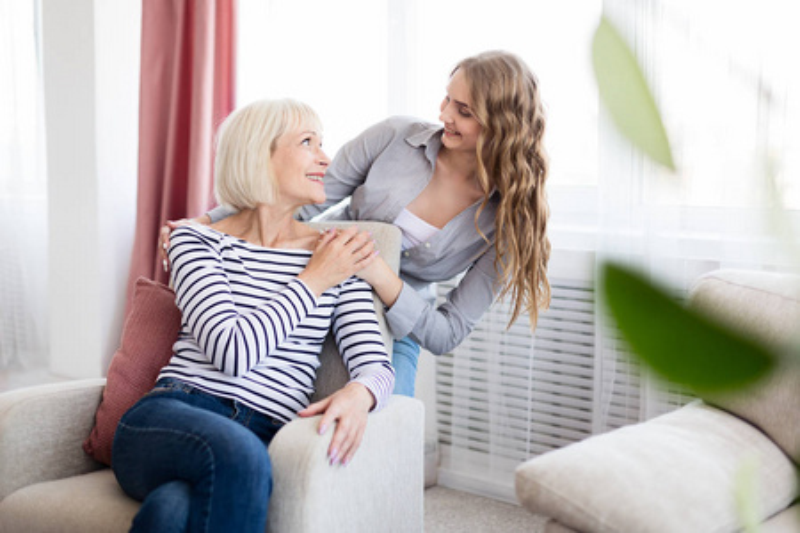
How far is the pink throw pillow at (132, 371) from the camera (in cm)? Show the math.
Edges: (164, 284), (107, 466)
Actual span ≈ 40.5 cm
Apparent span = √((164 - 107)² + (466 - 284)²) = 191 px
Focal length ≈ 870 px
Depth = focal length · actual span / apparent span = 870 · 40.5 / 191 = 184.5 cm
